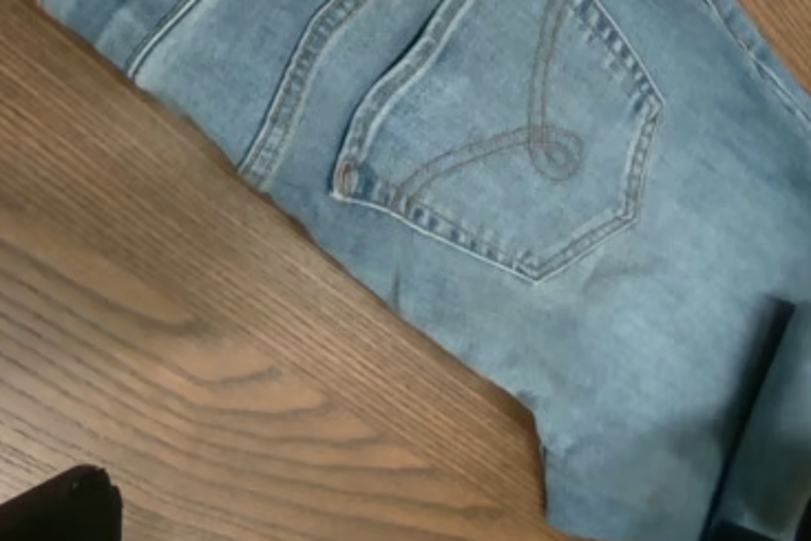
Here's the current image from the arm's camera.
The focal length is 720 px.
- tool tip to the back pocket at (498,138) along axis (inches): 10
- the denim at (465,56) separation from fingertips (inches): 10
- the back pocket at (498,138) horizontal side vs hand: right
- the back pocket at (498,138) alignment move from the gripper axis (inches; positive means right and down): 1, 1
